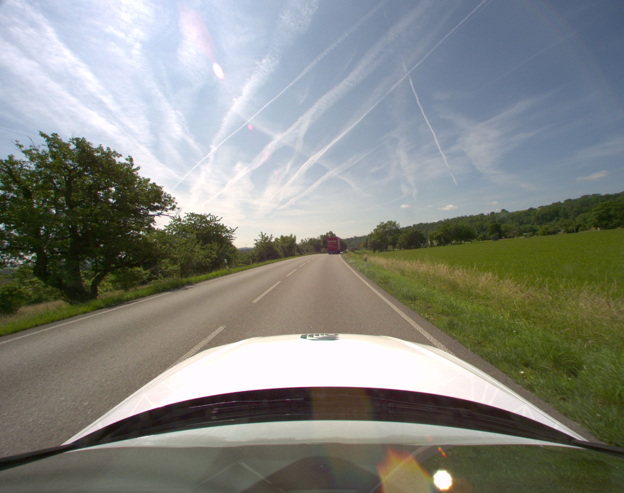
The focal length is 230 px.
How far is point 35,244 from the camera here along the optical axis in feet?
28.6

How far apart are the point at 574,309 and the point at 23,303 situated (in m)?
41.4

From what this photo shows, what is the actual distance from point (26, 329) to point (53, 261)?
7580mm

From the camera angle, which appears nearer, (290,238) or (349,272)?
(349,272)

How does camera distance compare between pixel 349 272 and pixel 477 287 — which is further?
pixel 349 272

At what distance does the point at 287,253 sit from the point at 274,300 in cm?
4232

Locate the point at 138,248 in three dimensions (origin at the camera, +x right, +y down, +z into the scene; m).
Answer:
(-10.38, 0.17, 13.63)

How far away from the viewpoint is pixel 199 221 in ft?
112

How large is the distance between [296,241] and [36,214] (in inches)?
1937

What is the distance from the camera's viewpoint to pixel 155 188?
1157cm

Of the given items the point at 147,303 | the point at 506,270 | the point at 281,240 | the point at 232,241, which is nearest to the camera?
the point at 147,303

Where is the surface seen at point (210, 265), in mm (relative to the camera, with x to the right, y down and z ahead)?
(-12217, 2322, 26834)

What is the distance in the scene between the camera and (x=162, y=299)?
7310 millimetres

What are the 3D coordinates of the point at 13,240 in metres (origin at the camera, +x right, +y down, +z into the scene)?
(-9.62, -0.16, 7.42)

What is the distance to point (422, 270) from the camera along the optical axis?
1034cm

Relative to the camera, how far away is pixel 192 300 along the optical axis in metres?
6.98

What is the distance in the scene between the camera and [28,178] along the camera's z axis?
909 cm

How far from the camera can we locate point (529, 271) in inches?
460

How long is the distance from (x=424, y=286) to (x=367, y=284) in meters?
2.04

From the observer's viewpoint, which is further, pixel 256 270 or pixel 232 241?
pixel 232 241

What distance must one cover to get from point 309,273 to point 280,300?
6.69 m

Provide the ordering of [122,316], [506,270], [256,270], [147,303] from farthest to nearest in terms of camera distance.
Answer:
[256,270] > [506,270] > [147,303] > [122,316]

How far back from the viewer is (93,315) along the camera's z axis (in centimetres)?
575
